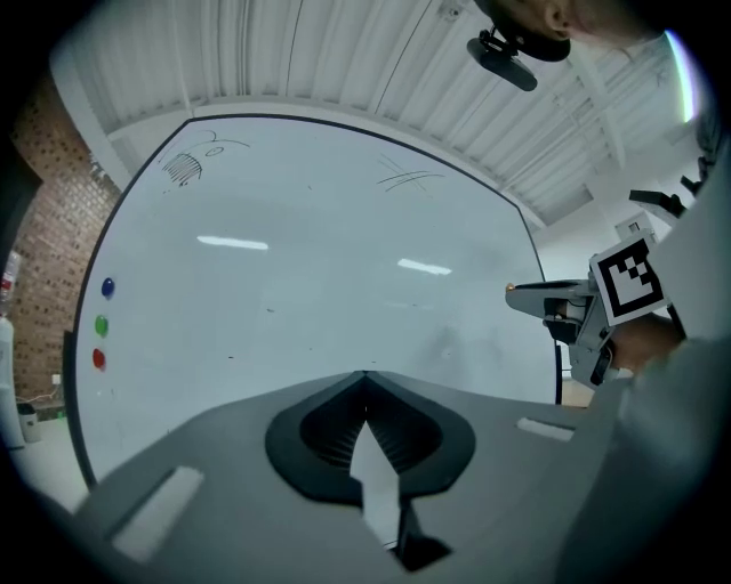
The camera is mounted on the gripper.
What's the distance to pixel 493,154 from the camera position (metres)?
approximately 1.38 m
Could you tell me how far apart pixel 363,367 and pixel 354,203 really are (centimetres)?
approximately 26 cm
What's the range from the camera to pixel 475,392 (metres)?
approximately 0.24 m
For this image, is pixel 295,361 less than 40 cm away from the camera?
yes
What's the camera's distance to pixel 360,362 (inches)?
approximately 8 in
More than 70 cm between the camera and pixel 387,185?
no
